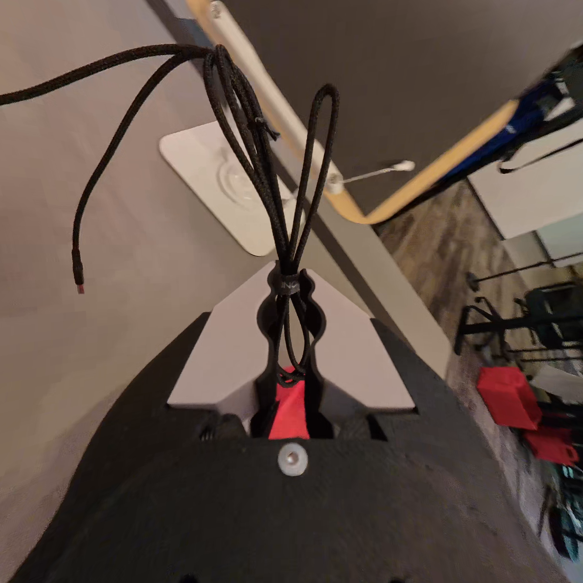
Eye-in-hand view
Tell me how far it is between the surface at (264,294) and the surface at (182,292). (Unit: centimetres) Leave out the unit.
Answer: 25.2
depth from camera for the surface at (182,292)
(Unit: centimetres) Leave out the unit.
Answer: 32.0
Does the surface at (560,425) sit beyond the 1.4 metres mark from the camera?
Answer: Yep.
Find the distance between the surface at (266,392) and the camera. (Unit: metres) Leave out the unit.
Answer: 0.072
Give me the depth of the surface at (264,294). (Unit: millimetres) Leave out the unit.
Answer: 105
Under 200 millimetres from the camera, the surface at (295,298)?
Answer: Yep.
